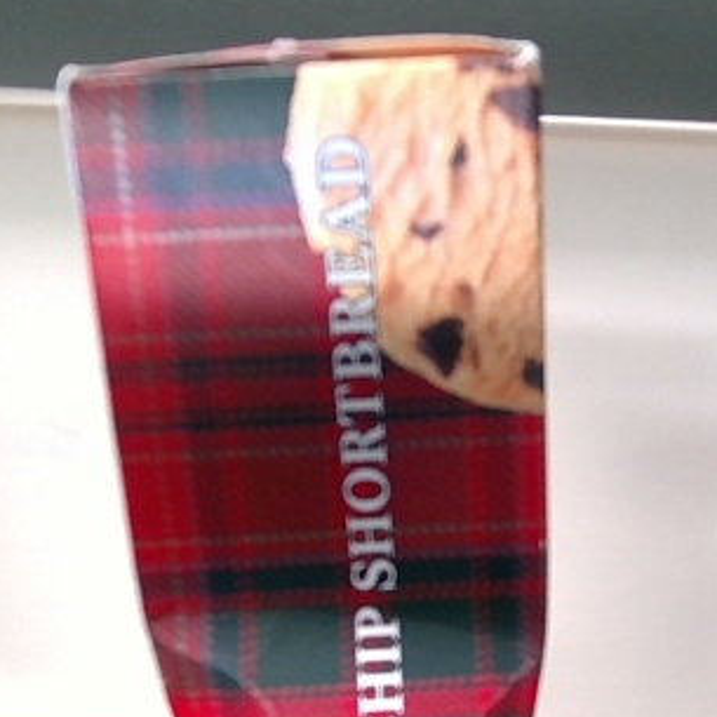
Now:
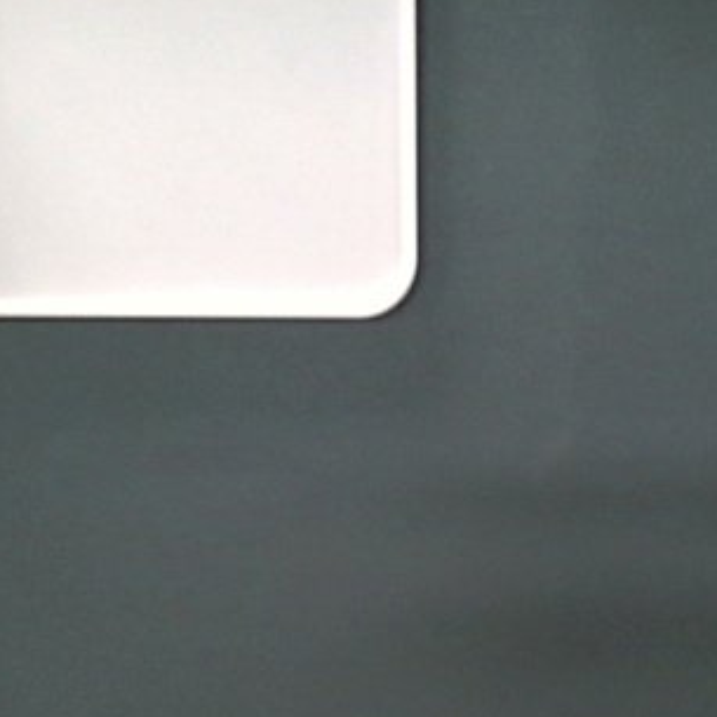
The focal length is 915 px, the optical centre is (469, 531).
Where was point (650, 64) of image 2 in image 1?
out of view
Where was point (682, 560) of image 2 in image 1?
out of view
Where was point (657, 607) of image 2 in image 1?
out of view
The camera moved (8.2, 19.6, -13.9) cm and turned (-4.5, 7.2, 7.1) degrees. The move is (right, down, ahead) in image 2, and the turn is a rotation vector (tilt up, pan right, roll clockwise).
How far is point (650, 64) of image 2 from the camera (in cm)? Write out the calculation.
Match in image 1: out of view, so can't triangulate
Estimated depth ≈ 50.0 cm
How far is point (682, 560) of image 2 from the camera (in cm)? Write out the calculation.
Match in image 1: out of view, so can't triangulate
Estimated depth ≈ 57.9 cm
